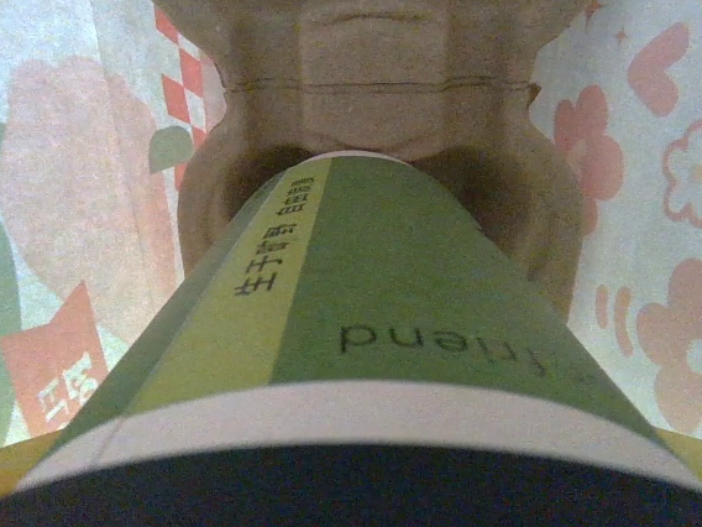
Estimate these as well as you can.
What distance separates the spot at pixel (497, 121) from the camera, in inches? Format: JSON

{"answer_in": 5.9}

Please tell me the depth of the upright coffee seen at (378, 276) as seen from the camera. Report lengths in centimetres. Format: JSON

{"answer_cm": 7.4}

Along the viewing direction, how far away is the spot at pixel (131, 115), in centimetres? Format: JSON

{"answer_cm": 16.3}

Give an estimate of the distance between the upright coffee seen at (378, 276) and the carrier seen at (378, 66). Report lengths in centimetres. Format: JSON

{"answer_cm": 9.1}

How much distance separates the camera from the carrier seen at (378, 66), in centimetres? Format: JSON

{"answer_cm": 14.2}

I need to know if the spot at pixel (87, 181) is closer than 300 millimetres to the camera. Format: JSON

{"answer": true}

